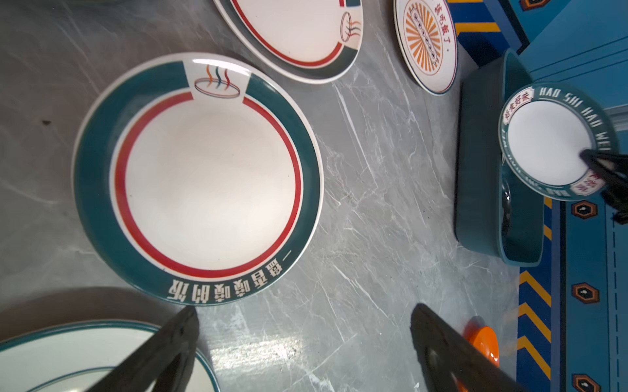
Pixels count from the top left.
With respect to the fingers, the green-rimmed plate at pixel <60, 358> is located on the left.
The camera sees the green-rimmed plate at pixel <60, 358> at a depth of thirteen centimetres.
